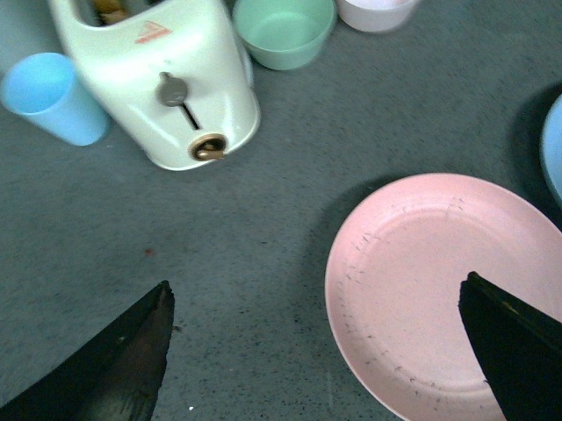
Looking at the image, how far left or right of the fingertips is the light blue plate seen at <551, 145>? -> 10.3 inches right
Check the distance from my fingertips to the pink plate seen at <430, 228>. -> 10.9 inches
Work out how far the light blue plate seen at <551, 145> is from the camera's viewpoint. -> 13.7 inches
